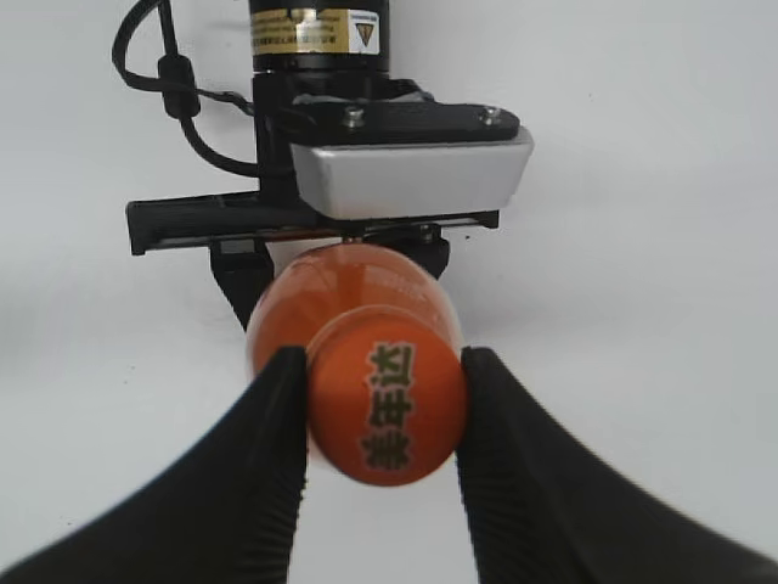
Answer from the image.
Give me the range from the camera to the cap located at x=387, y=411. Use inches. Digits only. 4.1
